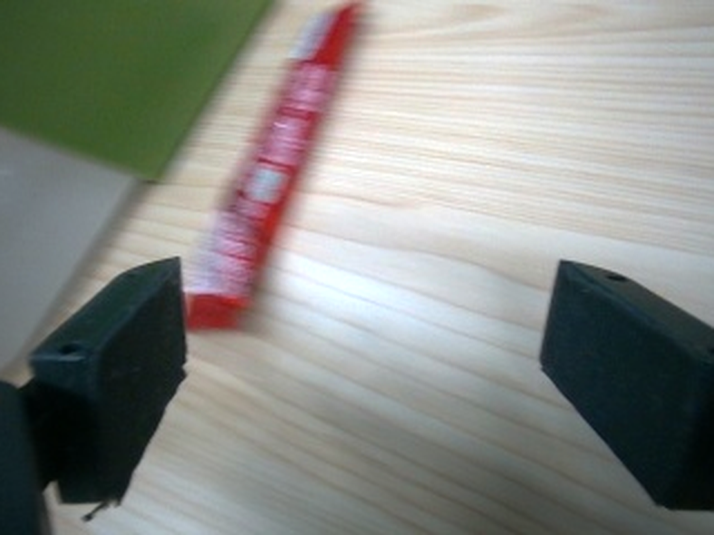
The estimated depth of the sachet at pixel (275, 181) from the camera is 16.5 centimeters.
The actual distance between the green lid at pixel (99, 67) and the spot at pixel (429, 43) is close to 12.2 centimeters.
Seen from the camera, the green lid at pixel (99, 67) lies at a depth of 15.1 centimeters.
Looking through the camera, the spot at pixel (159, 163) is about 18.5 centimeters away.
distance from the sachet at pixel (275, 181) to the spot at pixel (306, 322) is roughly 5.2 centimeters
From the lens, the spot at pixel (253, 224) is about 15.7 centimeters away.
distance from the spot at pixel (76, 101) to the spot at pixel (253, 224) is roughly 6.8 centimeters
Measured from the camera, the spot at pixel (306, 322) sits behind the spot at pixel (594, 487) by 3.4 centimeters.
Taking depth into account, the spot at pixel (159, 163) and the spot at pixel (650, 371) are 17.4 centimeters apart.
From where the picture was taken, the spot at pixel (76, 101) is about 14.7 centimeters away.
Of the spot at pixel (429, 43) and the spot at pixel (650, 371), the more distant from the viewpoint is the spot at pixel (429, 43).
